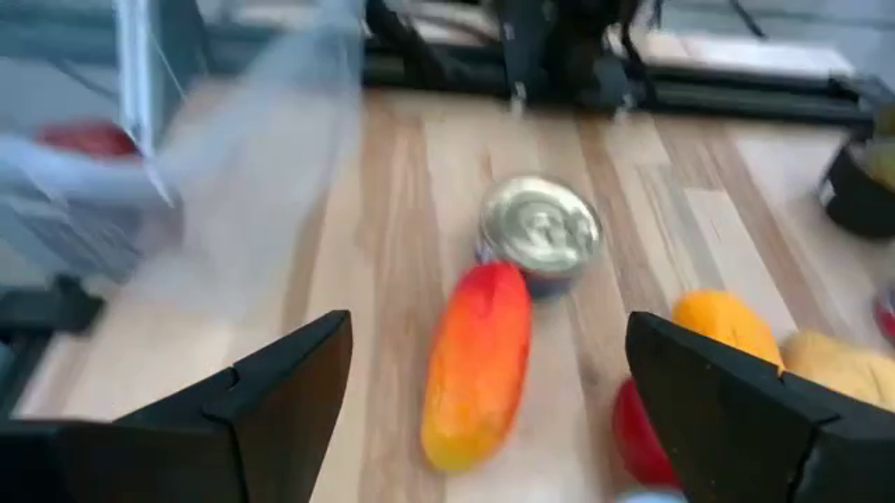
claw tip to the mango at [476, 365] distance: 0.13m.
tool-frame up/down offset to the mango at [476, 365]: Down by 0.08m.
